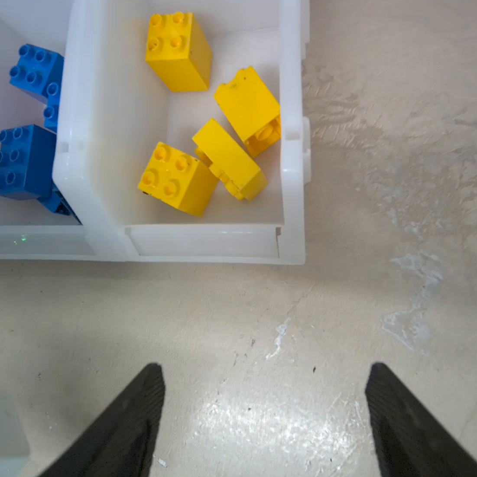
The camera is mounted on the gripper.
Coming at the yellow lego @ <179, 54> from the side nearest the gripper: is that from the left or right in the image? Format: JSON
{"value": "right"}
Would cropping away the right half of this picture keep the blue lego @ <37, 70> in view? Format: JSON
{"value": "yes"}
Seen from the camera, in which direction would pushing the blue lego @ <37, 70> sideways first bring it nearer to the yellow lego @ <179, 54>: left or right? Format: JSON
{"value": "right"}
